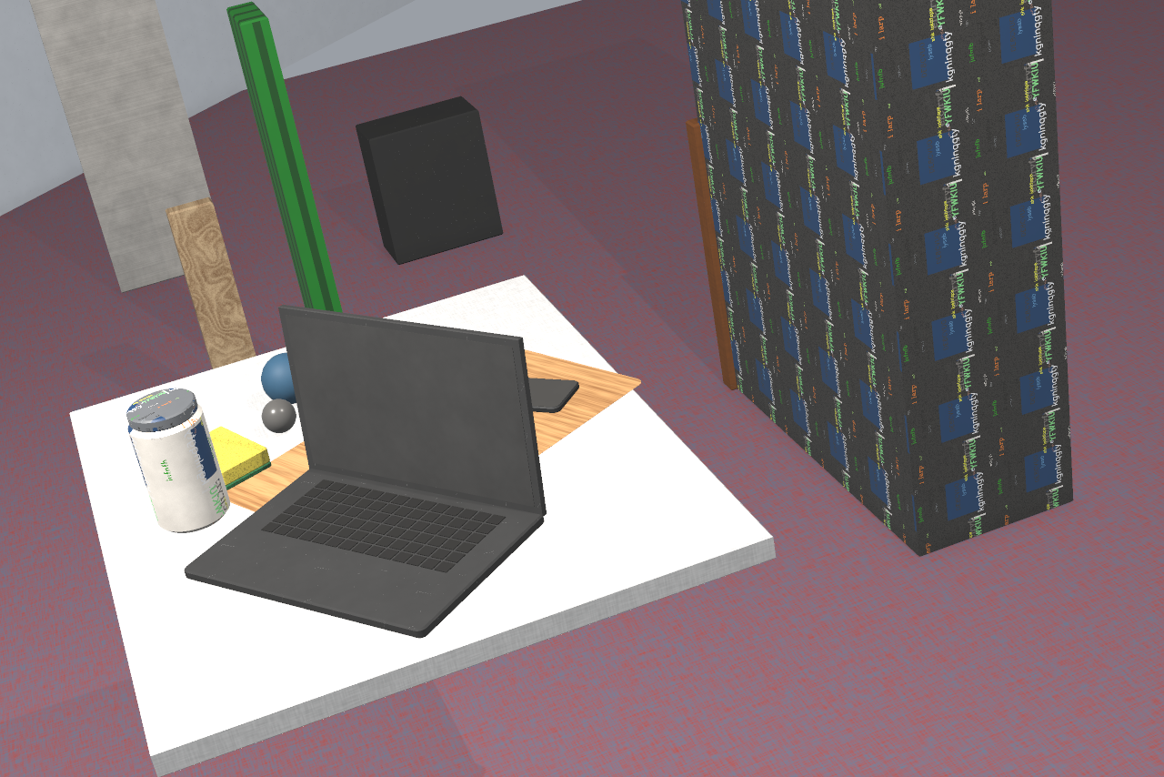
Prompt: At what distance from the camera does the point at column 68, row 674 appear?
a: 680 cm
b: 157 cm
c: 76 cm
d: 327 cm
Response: d

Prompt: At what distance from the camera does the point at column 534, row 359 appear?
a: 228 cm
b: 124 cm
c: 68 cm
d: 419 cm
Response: a

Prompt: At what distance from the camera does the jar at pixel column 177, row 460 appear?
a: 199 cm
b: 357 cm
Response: a

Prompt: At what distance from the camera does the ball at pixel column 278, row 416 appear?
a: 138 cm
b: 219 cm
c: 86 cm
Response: b

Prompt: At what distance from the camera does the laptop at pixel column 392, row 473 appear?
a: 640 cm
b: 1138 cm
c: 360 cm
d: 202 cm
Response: d

